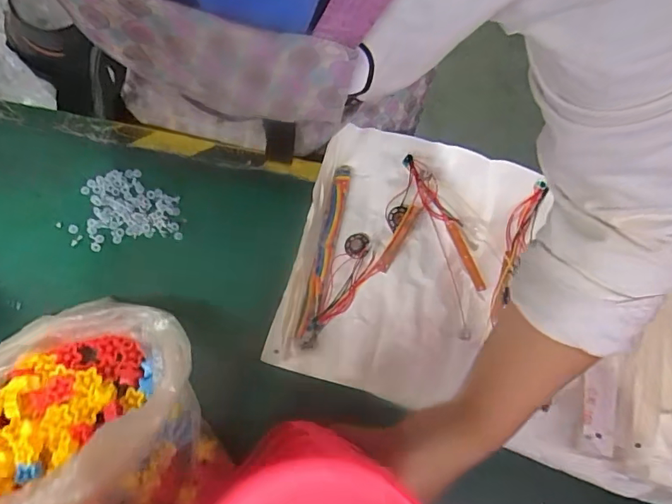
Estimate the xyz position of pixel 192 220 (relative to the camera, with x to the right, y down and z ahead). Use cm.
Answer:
(-16.7, -3.6, 58.7)

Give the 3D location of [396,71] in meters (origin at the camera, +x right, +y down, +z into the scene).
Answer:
(0.034, -0.102, 0.288)

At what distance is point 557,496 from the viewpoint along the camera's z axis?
0.51 m

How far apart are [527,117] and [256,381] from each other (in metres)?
0.76

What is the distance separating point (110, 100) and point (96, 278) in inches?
15.65

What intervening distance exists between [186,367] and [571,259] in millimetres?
348

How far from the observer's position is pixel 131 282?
0.56 m

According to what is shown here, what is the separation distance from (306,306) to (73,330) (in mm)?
240

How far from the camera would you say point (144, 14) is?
26.7 cm

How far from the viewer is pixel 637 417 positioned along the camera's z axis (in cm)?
47.2

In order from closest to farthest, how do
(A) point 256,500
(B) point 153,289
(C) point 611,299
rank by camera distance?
(A) point 256,500, (C) point 611,299, (B) point 153,289

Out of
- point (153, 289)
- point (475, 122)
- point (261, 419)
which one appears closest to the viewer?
point (261, 419)

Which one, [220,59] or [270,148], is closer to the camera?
[220,59]

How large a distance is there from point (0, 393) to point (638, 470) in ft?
2.04

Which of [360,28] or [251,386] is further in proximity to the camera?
[251,386]

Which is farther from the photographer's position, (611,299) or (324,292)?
(324,292)

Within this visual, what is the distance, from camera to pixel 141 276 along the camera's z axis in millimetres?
563

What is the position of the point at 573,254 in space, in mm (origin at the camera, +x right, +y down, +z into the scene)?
(155, 1, 336)

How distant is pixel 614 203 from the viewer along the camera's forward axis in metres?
0.32

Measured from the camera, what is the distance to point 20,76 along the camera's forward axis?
0.90m

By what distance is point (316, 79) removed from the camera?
29.3 cm

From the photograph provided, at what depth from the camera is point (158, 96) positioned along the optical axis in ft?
1.88

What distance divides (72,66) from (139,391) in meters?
0.63
